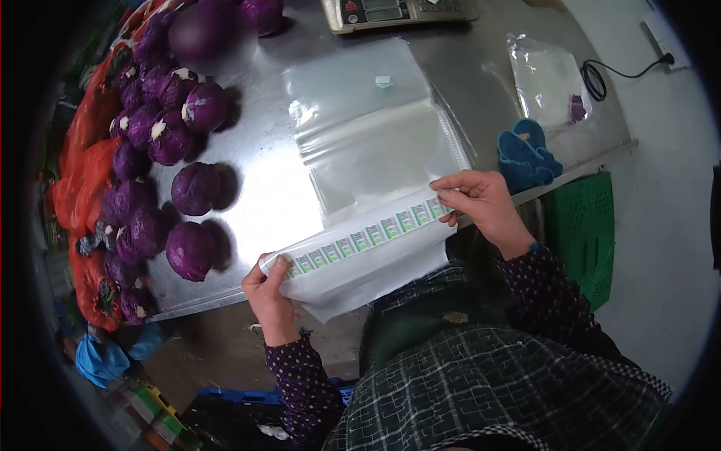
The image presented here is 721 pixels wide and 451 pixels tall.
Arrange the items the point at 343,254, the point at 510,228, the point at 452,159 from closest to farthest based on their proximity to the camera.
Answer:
1. the point at 510,228
2. the point at 343,254
3. the point at 452,159

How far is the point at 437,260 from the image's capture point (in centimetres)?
43.5

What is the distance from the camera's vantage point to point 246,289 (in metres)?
0.272

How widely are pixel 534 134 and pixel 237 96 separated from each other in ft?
2.166

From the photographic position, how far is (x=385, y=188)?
378 millimetres

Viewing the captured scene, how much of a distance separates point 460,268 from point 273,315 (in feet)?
1.546

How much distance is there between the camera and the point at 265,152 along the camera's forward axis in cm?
41.2

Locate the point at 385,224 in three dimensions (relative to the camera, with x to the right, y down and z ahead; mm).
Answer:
(7, 7, 277)

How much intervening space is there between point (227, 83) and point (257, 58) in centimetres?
9.5

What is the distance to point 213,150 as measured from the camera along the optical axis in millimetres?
408

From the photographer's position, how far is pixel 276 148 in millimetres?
407

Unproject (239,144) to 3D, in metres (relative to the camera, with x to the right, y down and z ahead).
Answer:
(-0.301, -0.159, 0.411)

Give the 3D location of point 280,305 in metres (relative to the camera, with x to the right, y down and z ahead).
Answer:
(-0.134, 0.118, 0.276)

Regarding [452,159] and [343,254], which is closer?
[343,254]

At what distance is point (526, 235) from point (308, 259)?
0.277 meters

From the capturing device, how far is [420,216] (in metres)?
0.276

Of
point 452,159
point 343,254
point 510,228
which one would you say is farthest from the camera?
point 452,159

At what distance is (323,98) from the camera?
371 millimetres

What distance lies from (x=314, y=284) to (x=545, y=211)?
0.779 meters

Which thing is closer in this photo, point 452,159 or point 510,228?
point 510,228

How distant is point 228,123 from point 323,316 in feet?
1.506

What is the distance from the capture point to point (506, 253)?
270mm
